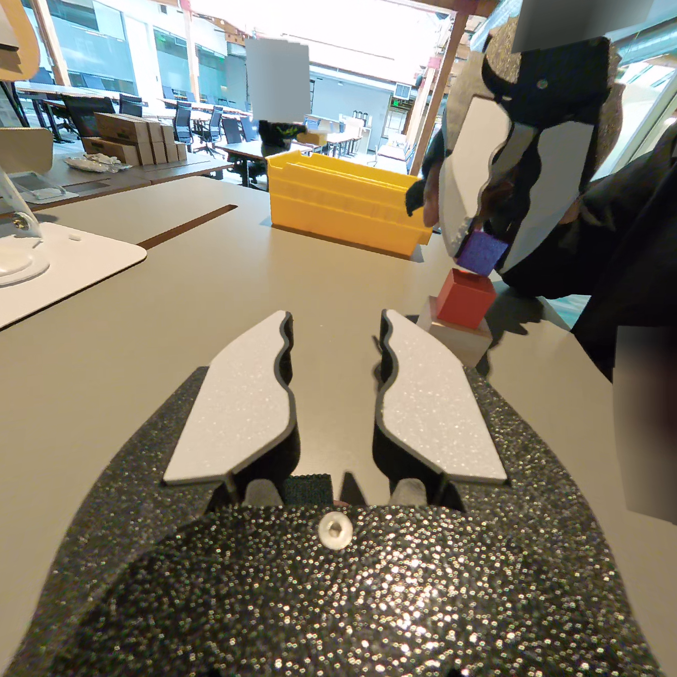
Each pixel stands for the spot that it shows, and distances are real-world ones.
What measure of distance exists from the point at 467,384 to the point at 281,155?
1.815ft

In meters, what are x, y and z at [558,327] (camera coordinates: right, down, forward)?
(0.314, -0.016, 0.406)

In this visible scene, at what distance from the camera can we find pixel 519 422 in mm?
76

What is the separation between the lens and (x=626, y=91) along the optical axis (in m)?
3.253

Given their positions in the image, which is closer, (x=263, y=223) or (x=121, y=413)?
(x=121, y=413)

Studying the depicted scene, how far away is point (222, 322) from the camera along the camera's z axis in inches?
10.87

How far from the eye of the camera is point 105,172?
187.0cm

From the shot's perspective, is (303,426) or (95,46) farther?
(95,46)

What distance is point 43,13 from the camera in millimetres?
4642

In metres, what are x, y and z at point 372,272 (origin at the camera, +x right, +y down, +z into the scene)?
(0.052, -0.102, 0.434)

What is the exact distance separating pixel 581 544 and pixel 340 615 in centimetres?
4.6

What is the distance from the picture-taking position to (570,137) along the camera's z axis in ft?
0.509

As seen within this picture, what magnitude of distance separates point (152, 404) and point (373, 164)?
5573 mm

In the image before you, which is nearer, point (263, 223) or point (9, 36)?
point (9, 36)

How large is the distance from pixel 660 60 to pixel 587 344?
222.27 inches

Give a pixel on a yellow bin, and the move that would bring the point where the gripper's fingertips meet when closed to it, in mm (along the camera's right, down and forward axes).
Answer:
(340,205), offset (4, -213, 332)

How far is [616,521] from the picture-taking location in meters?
0.191

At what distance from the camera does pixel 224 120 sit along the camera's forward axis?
402.7 cm
